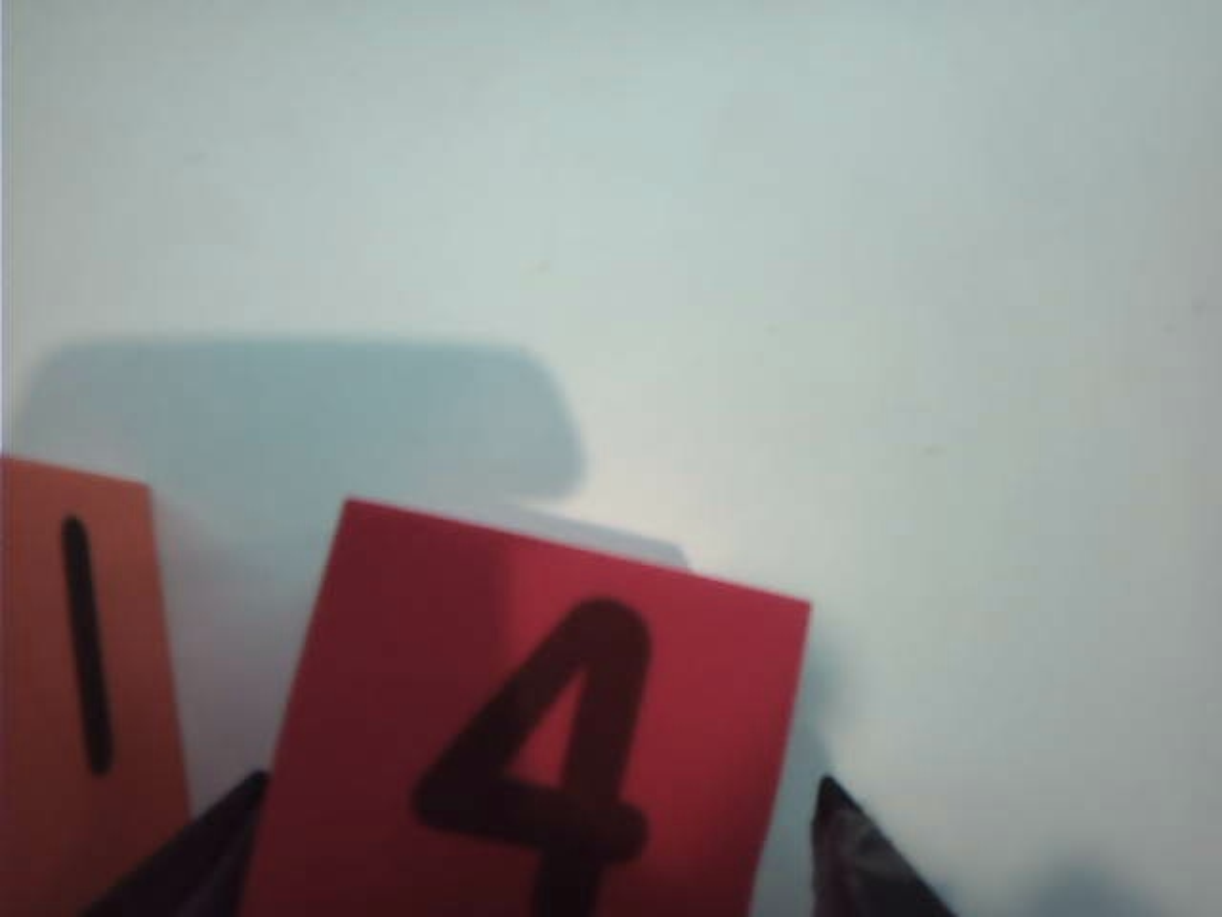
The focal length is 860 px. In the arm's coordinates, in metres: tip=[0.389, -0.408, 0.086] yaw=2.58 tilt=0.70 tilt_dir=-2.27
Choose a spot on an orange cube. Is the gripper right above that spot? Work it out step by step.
Orange cube: at (77, 650)
Spot straight below the gripper: (542, 808)
Offset right in the image ≈ -0.057 m
Offset up in the image ≈ 0.015 m
Image right, in the arm's axes = (cos(yaw), sin(yaw)) = (cos(2.58), sin(2.58)) = (-0.846, 0.533)
Image up, in the arm's axes = (-sin(yaw), cos(yaw)) = (-0.533, -0.846)
Move = offset right × image right + offset up × image up = -0.057 × (-0.846, 0.533) + 0.015 × (-0.533, -0.846) = (0.040, -0.043) m
Target = tip + move = (0.389, -0.408) + (0.040, -0.043) = (0.429, -0.451) m
Length of the move = √(0.040² + (-0.043)²) = 0.059 m
Lined up (within 0.02 m)? 0.059 ≥ 0.02, so no
